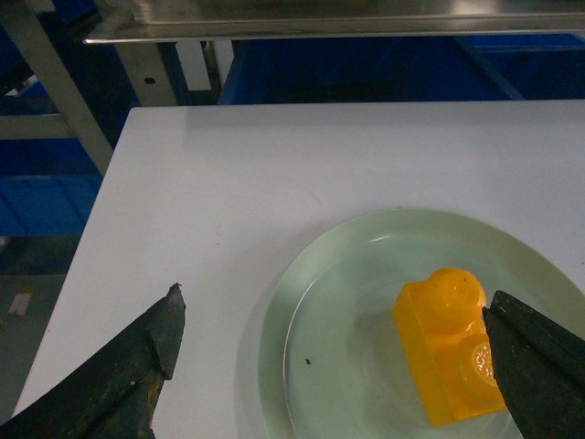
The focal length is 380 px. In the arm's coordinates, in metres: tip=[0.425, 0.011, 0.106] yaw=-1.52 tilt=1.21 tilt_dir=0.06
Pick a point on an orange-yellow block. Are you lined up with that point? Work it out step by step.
Orange-yellow block: pixel (448, 347)
Where the gripper would land, going straight down: (328, 414)
Offset right in the picture ≈ 0.052 m
Offset up in the picture ≈ 0.014 m
Picture right, in the arm's axes = (cos(yaw), sin(yaw)) = (cos(-1.52), sin(-1.52)) = (0.051, -0.999)
Picture up, in the arm's axes = (-sin(yaw), cos(yaw)) = (0.999, 0.051)
Move = offset right × picture right + offset up × picture up = 0.052 × (0.051, -0.999) + 0.014 × (0.999, 0.051) = (0.017, -0.051) m
Target = tip + move = (0.425, 0.011) + (0.017, -0.051) = (0.442, -0.040) m
Length of the move = √(0.017² + (-0.051)²) = 0.054 m
Lined up (within 0.02 m)? 0.054 ≥ 0.02, so no
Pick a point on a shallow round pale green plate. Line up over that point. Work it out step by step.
Shallow round pale green plate: pixel (338, 302)
Where the gripper would land, going straight down: (328, 414)
Offset right in the picture ≈ 0.010 m
Offset up in the picture ≈ 0.060 m
Picture right, in the arm's axes = (cos(yaw), sin(yaw)) = (cos(-1.52), sin(-1.52)) = (0.051, -0.999)
Picture up, in the arm's axes = (-sin(yaw), cos(yaw)) = (0.999, 0.051)
Move = offset right × picture right + offset up × picture up = 0.010 × (0.051, -0.999) + 0.060 × (0.999, 0.051) = (0.060, -0.007) m
Target = tip + move = (0.425, 0.011) + (0.060, -0.007) = (0.485, 0.004) m
Length of the move = √(0.060² + (-0.007)²) = 0.060 m
Lined up already (within 0.02 m)? 0.060 ≥ 0.02, so no
